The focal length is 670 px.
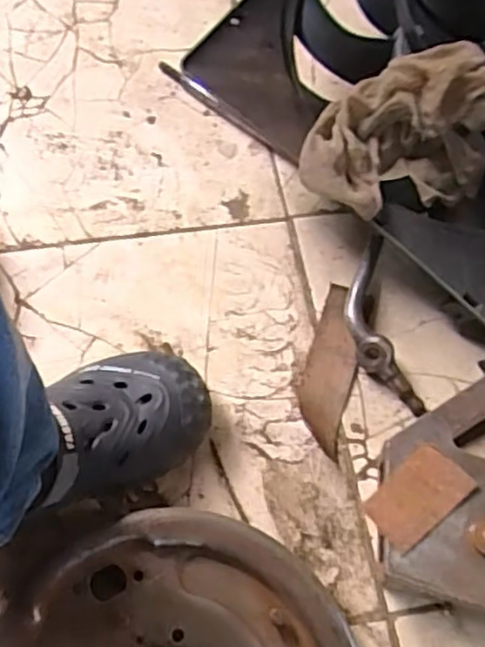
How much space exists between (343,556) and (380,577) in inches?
1.71

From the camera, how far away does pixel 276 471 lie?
60.9 cm

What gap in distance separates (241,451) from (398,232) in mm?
249

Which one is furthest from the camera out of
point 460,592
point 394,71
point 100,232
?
point 100,232

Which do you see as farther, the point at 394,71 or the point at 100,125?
the point at 100,125

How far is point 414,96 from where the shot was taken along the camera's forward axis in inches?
24.43

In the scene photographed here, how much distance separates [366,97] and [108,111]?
0.943ft

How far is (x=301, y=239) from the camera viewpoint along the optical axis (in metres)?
0.701

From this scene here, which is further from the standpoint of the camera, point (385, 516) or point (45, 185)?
point (45, 185)

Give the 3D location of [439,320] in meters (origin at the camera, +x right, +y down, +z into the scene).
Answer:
(0.192, -0.002, 0.662)

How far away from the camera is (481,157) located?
63.9 centimetres

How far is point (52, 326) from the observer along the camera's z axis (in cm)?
64.3

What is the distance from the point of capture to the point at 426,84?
23.69 inches

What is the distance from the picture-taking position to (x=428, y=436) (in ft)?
1.860

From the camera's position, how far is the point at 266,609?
1.751ft

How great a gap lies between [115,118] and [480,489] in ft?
1.733

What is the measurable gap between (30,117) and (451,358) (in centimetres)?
51.3

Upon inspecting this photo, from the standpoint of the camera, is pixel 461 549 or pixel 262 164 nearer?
pixel 461 549

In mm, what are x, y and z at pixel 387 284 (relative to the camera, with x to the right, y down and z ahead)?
(142, -38, 668)

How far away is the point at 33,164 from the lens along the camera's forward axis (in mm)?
714

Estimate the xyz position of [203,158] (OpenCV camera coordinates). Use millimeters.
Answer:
(-43, -179, 728)

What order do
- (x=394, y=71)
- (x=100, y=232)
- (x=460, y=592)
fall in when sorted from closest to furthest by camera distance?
(x=460, y=592) → (x=394, y=71) → (x=100, y=232)

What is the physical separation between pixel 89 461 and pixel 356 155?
0.363 metres
